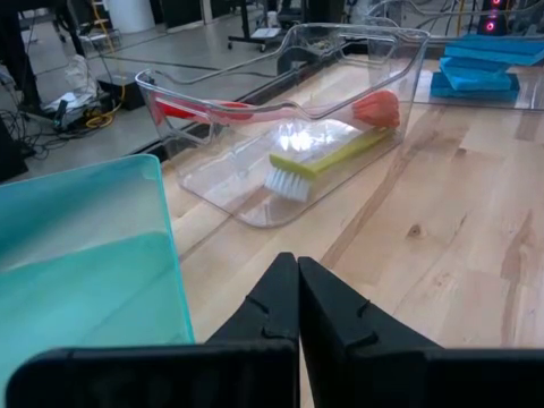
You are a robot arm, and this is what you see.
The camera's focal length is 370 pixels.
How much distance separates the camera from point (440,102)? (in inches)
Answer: 20.0 inches.
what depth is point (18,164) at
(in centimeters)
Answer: 207.6 centimeters.
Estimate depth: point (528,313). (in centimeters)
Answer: 22.9 centimeters.
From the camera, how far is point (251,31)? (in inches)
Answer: 135.0 inches.
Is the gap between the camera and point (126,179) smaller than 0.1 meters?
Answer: No.
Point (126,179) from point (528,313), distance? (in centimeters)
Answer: 29.8 centimeters.
